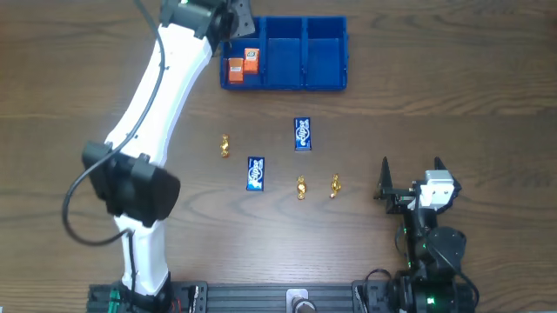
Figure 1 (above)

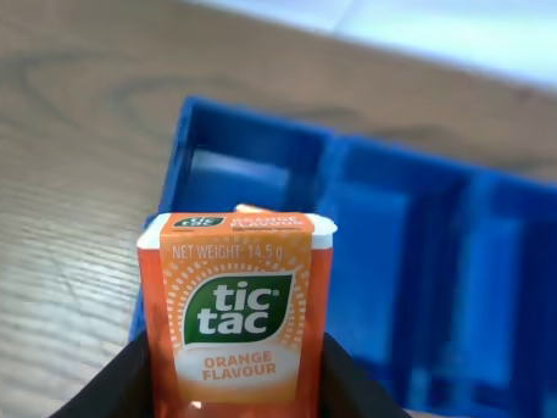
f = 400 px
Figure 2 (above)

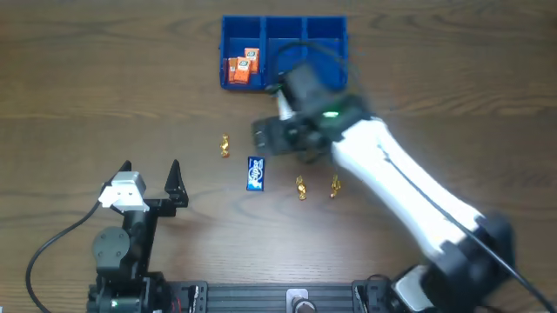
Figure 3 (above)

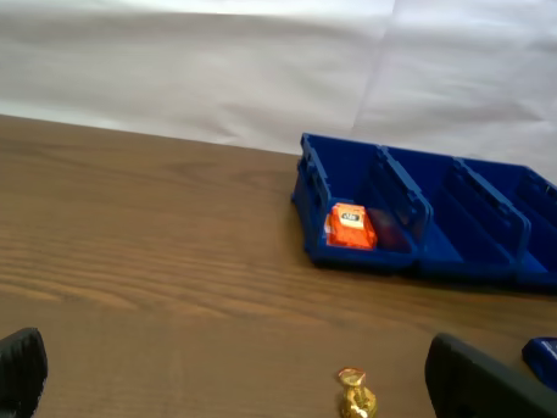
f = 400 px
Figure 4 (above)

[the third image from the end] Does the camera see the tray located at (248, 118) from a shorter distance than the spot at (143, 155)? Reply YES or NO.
YES
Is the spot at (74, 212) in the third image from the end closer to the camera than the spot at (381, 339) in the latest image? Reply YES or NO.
YES
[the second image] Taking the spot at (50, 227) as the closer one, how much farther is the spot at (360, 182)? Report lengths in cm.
5.3
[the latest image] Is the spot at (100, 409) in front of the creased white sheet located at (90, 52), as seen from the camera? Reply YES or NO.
YES
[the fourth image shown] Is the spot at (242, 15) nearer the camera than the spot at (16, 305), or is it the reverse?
spot at (16, 305)
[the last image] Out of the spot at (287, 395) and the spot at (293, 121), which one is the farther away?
spot at (293, 121)
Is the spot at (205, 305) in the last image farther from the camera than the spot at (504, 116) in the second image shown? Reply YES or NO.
NO
